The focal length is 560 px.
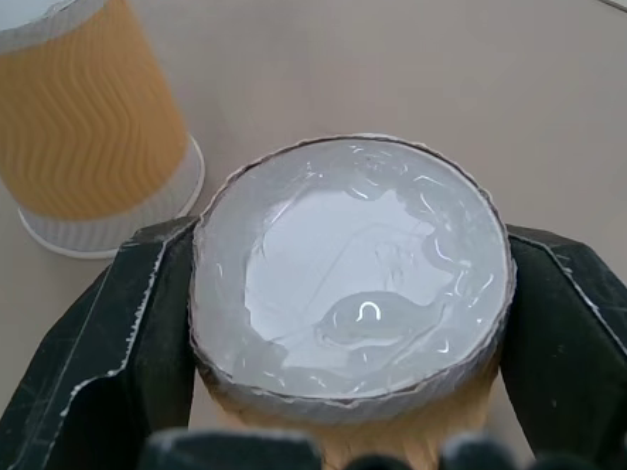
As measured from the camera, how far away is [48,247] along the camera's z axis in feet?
0.629

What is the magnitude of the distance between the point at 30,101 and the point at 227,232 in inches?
3.47

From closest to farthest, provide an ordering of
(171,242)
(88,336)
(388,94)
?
(88,336) < (171,242) < (388,94)

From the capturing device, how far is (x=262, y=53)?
0.251m

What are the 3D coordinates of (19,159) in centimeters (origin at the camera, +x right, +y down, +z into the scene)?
(-8.6, -2.2, 16.0)

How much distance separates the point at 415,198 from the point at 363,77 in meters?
0.155

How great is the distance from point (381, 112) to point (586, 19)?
119 millimetres

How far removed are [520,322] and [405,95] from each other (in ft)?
0.526

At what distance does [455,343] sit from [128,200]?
5.07 inches

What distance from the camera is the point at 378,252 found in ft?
0.299

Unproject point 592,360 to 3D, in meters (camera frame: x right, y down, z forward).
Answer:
(0.033, 0.015, 0.067)

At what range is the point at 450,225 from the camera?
92 mm

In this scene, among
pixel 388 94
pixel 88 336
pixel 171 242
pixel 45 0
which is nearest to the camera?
pixel 88 336

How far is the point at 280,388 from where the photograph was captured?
75mm

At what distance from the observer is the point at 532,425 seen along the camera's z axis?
0.270 ft

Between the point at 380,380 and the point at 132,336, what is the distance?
1.28 inches

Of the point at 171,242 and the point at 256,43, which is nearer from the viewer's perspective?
the point at 171,242

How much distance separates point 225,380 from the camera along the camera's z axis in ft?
0.254

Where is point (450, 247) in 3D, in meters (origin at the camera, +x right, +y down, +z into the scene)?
(0.022, 0.002, 0.090)

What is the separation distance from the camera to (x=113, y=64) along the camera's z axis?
5.92 inches

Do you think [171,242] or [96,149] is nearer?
[171,242]

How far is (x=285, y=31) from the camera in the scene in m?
0.260

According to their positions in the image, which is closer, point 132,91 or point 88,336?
point 88,336
